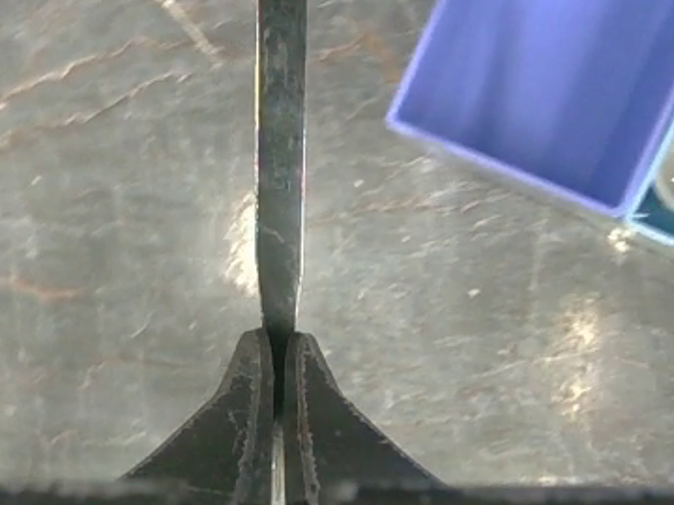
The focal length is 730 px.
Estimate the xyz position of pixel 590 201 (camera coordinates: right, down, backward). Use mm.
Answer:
(73, -15, -216)

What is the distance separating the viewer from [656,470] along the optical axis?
28.7 cm

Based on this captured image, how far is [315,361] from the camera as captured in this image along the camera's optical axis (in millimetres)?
125

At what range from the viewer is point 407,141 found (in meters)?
0.293

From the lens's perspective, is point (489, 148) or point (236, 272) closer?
point (489, 148)

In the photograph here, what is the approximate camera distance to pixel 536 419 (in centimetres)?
29.2

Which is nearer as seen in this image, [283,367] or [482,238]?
[283,367]

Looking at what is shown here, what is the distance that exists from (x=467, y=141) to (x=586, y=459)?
0.434 feet

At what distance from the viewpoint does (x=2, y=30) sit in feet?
1.030

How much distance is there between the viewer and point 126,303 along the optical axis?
31.3cm

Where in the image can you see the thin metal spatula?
(281, 79)

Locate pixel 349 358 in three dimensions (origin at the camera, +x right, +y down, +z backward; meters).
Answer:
(0.005, 0.043, -0.301)

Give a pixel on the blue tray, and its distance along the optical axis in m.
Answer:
(596,6), 0.277 m

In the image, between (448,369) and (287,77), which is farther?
(448,369)

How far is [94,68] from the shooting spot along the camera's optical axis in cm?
30.9

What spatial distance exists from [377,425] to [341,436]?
0.701ft

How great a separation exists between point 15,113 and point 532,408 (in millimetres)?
252

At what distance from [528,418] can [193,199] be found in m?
0.162

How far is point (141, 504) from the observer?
0.113 feet
